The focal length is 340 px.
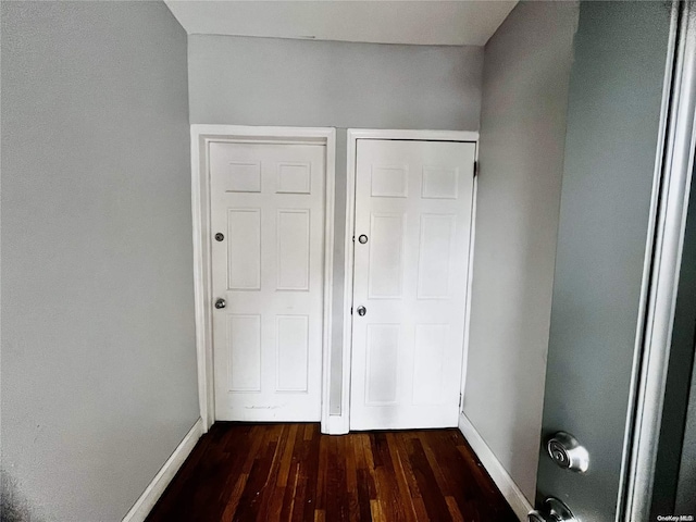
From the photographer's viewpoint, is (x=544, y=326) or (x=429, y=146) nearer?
(x=544, y=326)

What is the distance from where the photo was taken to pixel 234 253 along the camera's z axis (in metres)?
2.30

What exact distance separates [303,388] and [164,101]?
2.00m

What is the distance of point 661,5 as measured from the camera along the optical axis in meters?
0.43

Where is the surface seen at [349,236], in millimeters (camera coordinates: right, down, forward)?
(11, -161, 2213)

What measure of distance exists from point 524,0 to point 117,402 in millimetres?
2672

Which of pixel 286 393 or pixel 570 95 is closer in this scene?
pixel 570 95

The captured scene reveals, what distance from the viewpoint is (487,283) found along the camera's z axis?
6.70ft

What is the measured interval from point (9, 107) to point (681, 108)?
151cm

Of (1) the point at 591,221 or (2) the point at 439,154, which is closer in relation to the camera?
(1) the point at 591,221

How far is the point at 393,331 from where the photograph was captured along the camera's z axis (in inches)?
90.9

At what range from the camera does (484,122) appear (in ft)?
6.97

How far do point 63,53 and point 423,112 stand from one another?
1.79 meters

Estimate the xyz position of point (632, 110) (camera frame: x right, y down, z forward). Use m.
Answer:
(0.40, -0.21, 0.47)

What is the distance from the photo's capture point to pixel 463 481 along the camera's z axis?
1.91 m

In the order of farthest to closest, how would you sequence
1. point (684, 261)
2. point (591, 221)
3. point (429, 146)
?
point (429, 146)
point (591, 221)
point (684, 261)

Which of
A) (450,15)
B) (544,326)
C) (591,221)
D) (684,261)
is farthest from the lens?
(450,15)

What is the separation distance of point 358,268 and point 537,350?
3.71ft

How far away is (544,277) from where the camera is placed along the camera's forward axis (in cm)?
150

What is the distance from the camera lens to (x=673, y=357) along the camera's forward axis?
16.8 inches

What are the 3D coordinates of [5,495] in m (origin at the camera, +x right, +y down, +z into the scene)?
(-0.99, 0.68, 0.97)

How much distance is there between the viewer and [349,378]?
230 cm

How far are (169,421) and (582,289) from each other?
2.10 meters
